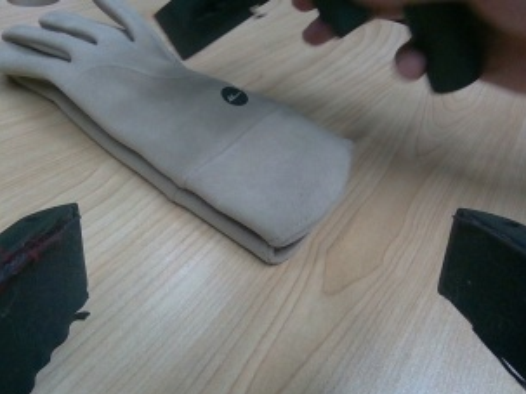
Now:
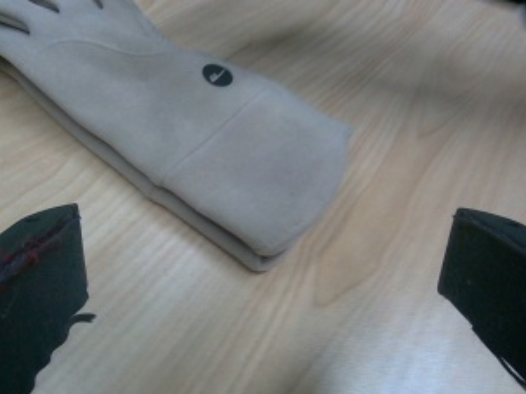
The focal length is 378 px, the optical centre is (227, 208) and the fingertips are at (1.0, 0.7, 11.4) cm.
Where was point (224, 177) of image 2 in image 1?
[240, 180]
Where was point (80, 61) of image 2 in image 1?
[114, 82]
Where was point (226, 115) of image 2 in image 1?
[242, 129]
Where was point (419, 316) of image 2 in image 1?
[417, 311]
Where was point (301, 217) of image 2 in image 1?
[310, 213]
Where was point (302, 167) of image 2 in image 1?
[311, 173]
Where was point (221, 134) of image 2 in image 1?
[237, 144]
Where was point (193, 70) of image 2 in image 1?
[213, 91]
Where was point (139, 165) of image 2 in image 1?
[164, 170]
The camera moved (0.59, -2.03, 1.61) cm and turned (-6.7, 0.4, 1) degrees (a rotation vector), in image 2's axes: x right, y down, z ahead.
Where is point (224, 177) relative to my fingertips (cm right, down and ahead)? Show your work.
Same point in image 1: (240, 180)
Lens distortion: small
Corrected for the turn = (240, 180) rotated by (6.7, -0.4, -1) degrees = (237, 135)
Shift in y = 135 - 177 = -42 px
Pixels from centre = 135 - 208 = -73 px
Depth = (focal length × move down - pixels from centre × move ahead) / shift = (378 × (-2.03) - (-73) × 1.61) / (-42) = (-767.34 - (-117.53)) / (-42) = -649.81 / (-42) = 15.5 cm
Right of the camera = (x - centre x) × depth / focal length = (224 - 227) × 15.5 / 378 = -0.1 cm
Down from the camera = (y - centre y) × depth / focal length = (177 - 208) × 15.5 / 378 = -1.3 cm
Offset = (right, down, depth) - fingertips = (-0.1, -1.3, 15.5) - (1.0, 0.7, 11.4) = (-1.1, -2.0, 4.1) cm
If I closed now, would that point be between the fingertips? no
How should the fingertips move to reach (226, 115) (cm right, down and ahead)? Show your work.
Same point in image 1: (242, 129)
Lens distortion: small
Corrected for the turn = (242, 129) rotated by (6.7, -0.4, -1) degrees = (238, 81)
Shift in y = 81 - 115 = -34 px
Pixels from centre = 81 - 208 = -127 px
Depth = (focal length × move down - pixels from centre × move ahead) / shift = (378 × (-2.03) - (-127) × 1.61) / (-34) = (-767.34 - (-204.47)) / (-34) = -562.87 / (-34) = 16.6 cm
Right of the camera = (x - centre x) × depth / focal length = (226 - 227) × 16.6 / 378 = 0.0 cm
Down from the camera = (y - centre y) × depth / focal length = (115 - 208) × 16.6 / 378 = -4.1 cm
Offset = (right, down, depth) - fingertips = (0.0, -4.1, 16.6) - (1.0, 0.7, 11.4) = (-1.0, -4.8, 5.2) cm
If I closed now, would that point be between the fingertips? no
